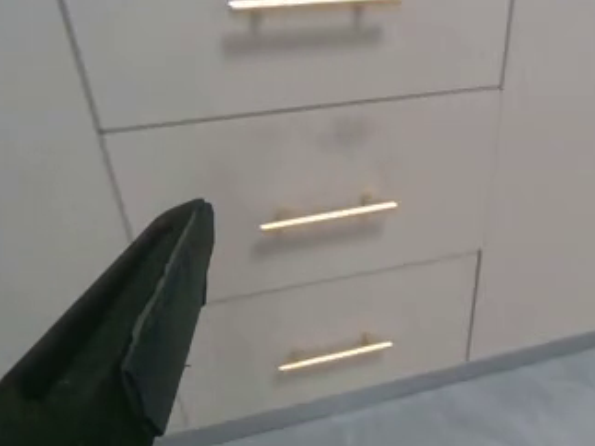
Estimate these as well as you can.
Question: The drawers near <319, 107> — depth? Measure in inches.
Answer: 23.0 inches

Question: How far is the spot at <476, 306> away from the drawers near <319, 107>? Measure in inches.
Answer: 14.3 inches

Question: What's the front-to-back distance from the spot at <485, 174> to the spot at <540, 269>, relative to the camera? Measure in inches.
Answer: 4.0 inches

